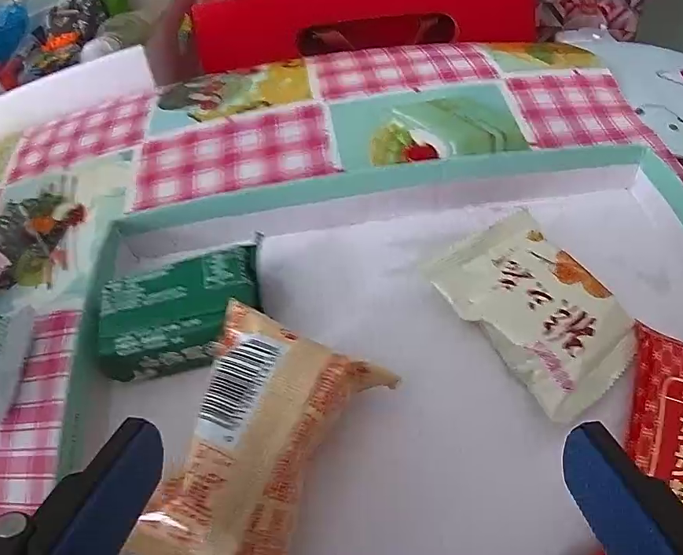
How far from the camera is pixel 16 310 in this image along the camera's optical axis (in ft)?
0.78

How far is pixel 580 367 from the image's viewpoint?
163 millimetres

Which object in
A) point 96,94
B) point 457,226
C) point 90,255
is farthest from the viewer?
point 96,94

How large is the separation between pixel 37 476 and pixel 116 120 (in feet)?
0.85

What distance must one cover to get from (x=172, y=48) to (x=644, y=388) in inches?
18.07

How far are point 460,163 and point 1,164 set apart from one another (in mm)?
350

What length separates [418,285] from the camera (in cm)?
21.8

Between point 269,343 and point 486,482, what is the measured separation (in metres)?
0.09

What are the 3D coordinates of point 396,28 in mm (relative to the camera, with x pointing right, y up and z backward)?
(51, 236, -415)

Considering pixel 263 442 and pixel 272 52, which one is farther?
pixel 272 52

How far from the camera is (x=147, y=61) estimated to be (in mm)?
359

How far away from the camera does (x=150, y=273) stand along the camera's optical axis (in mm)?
206

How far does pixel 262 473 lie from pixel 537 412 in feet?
0.35

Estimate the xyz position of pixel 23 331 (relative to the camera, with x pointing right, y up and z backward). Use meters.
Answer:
(-0.167, -0.028, -0.213)

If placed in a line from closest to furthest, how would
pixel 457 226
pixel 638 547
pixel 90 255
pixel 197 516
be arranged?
pixel 638 547 < pixel 197 516 < pixel 457 226 < pixel 90 255

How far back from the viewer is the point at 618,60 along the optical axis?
332 mm

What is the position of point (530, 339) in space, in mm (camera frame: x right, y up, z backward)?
(71, -23, -172)

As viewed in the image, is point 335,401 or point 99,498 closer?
point 99,498

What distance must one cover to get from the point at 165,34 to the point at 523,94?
0.32m

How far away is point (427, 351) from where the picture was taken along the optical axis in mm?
196

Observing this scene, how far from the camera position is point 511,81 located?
0.30 meters

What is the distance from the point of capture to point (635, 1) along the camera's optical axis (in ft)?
1.49

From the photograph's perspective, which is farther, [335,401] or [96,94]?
[96,94]
